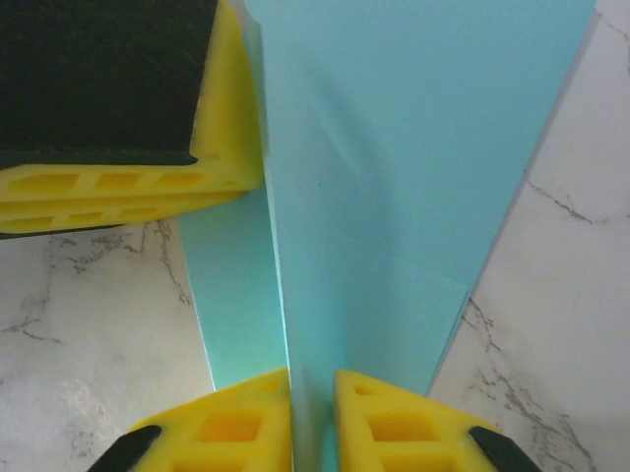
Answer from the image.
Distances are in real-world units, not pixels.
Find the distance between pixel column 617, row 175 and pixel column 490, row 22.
Around 5.8cm
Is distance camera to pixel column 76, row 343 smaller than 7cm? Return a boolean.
False
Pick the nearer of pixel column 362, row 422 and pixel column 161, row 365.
Pixel column 362, row 422
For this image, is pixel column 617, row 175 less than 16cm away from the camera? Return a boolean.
True
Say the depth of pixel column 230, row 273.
Around 10.5cm
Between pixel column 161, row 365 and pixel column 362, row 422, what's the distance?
Around 6.1cm
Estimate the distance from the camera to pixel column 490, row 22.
Around 11.6cm
